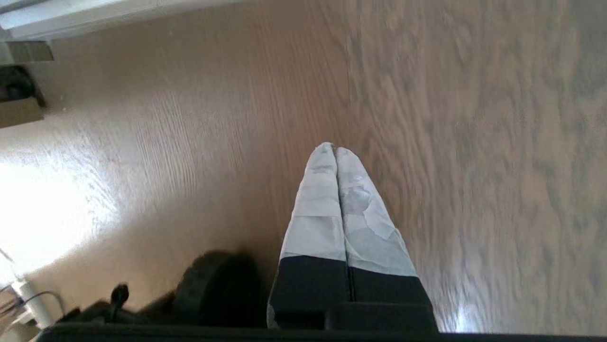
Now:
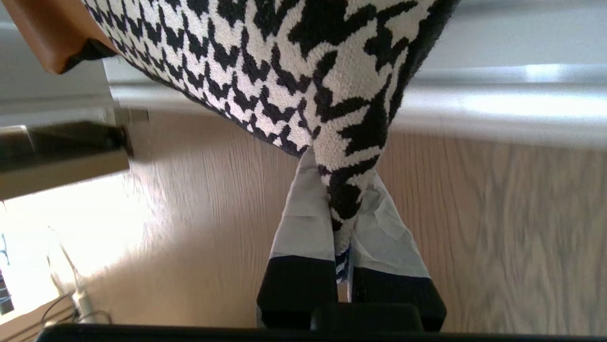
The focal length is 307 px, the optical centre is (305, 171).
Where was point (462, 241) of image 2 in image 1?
[344, 106]
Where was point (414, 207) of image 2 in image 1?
[303, 85]
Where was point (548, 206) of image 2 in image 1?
[397, 55]
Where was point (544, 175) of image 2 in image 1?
[390, 29]
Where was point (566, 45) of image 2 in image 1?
out of view
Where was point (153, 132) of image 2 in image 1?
[61, 73]
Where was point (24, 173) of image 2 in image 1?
out of view
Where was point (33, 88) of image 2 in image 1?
out of view
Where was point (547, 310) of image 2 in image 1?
[410, 148]
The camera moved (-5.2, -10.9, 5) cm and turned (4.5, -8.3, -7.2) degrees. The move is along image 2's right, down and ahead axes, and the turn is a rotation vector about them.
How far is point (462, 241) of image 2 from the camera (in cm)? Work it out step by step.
Match in image 1: (344, 106)
Lens distortion: small
Without the rotation = (344, 106) rotated by (-4.5, 8.3, 7.2) degrees = (396, 137)
Disparity in y = 137 - 241 = -104 px
Pixels from centre = 137 - 171 = -34 px
Depth = (focal length * move down - pixels from centre * move ahead) / disparity = (307 * (-10.9) - (-34) * 5) / (-104) = (-3346.3 - (-170)) / (-104) = -3176.3 / (-104) = 30.5 cm
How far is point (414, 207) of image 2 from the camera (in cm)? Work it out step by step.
Match in image 1: (303, 85)
Lens distortion: small
Without the rotation = (303, 85) rotated by (-4.5, 8.3, 7.2) degrees = (357, 113)
Disparity in y = 113 - 207 = -94 px
Pixels from centre = 113 - 171 = -58 px
Depth = (focal length * move down - pixels from centre * move ahead) / disparity = (307 * (-10.9) - (-58) * 5) / (-94) = (-3346.3 - (-290)) / (-94) = -3056.3 / (-94) = 32.5 cm
